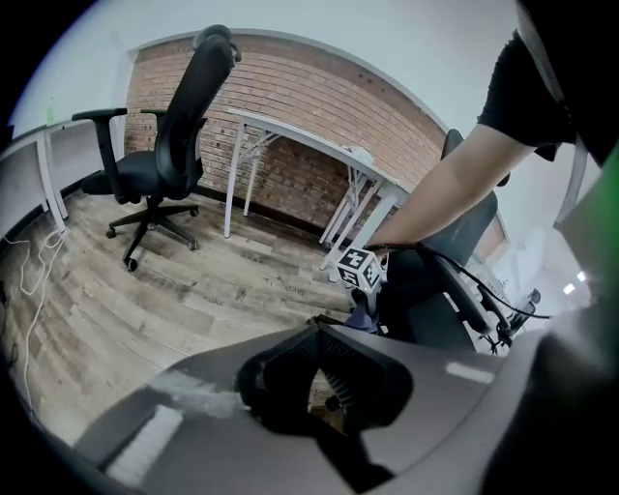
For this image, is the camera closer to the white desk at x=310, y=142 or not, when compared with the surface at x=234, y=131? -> yep
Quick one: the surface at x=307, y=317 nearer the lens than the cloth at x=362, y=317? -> nope
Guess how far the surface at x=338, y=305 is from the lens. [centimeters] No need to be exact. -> 89 cm
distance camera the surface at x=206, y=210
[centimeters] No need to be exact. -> 101 cm
